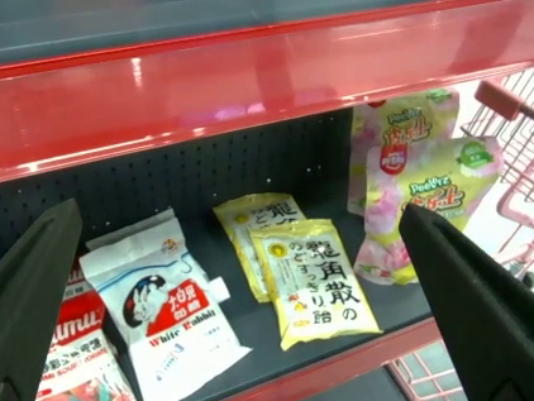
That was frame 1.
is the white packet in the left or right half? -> left
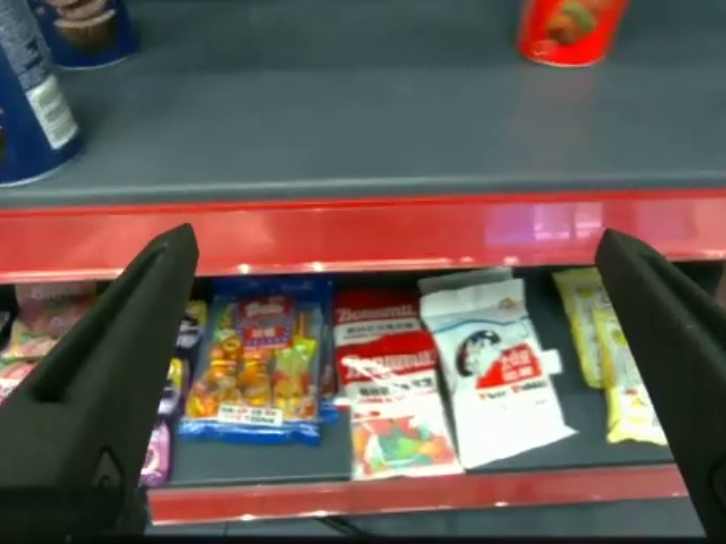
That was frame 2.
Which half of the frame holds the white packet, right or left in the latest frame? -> right
